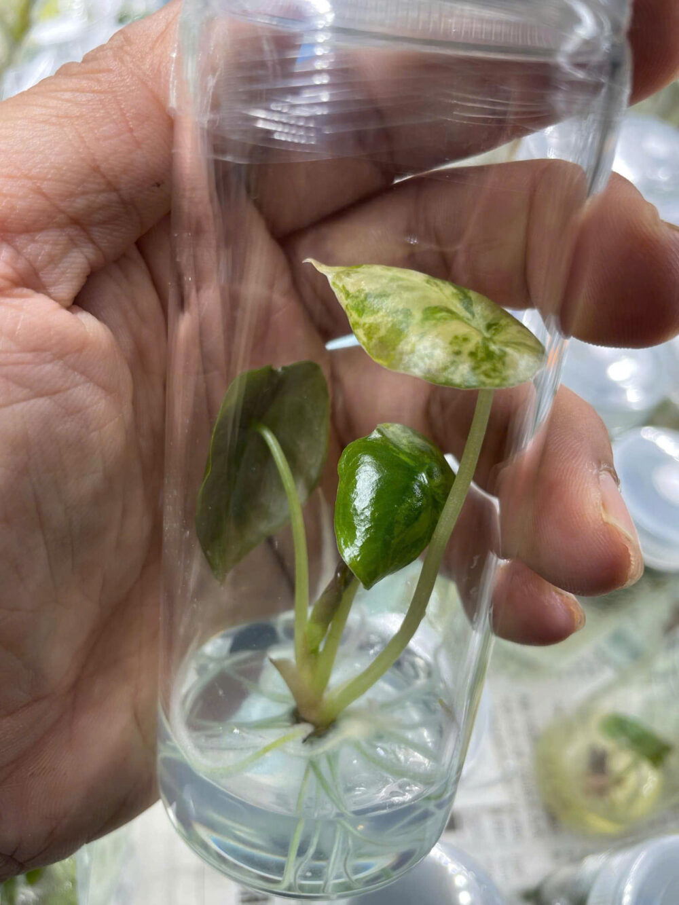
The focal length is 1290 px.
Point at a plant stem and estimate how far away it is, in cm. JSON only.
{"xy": [426, 574], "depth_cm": 17.9}
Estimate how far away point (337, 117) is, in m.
0.17
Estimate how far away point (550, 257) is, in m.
0.18
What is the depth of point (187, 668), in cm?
20.3
